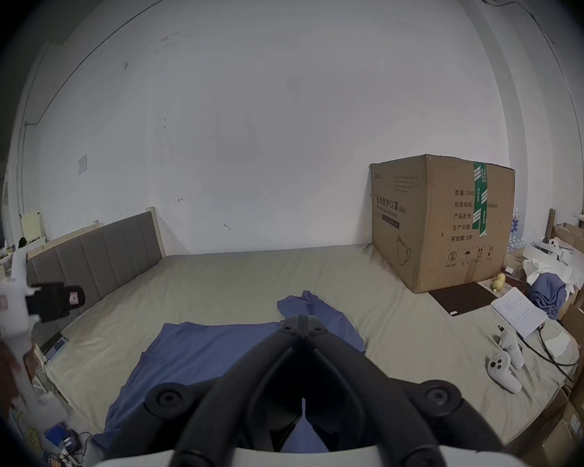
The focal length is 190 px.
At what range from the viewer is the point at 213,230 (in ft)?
4.110

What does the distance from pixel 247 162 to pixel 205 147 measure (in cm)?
30.9

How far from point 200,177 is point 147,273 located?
70.4 cm

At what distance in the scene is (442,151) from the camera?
0.983 meters

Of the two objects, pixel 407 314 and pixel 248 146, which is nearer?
pixel 407 314

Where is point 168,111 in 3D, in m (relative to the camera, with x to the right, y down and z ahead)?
(-0.896, -0.869, 1.043)

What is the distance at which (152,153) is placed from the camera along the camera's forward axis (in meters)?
1.130

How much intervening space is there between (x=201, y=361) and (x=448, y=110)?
6.085 ft

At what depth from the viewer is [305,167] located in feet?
3.643

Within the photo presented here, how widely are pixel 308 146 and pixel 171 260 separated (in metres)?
1.163

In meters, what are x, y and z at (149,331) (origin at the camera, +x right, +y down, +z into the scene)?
(-0.496, 0.333, 0.503)

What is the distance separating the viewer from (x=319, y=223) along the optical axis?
1.194 metres

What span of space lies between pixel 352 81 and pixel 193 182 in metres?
1.210

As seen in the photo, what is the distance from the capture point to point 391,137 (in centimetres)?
100.6

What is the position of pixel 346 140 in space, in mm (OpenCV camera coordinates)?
(316, -552, 1045)

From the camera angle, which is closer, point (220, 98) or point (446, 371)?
point (446, 371)

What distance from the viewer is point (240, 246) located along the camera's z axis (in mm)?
1269

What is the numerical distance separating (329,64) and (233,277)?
135.8cm

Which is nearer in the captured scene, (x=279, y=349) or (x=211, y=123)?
(x=279, y=349)

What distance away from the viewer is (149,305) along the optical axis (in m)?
0.659

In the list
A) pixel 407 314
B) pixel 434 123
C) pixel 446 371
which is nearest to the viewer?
pixel 446 371

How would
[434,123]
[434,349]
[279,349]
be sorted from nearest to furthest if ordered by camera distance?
[279,349] < [434,349] < [434,123]

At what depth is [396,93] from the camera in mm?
911
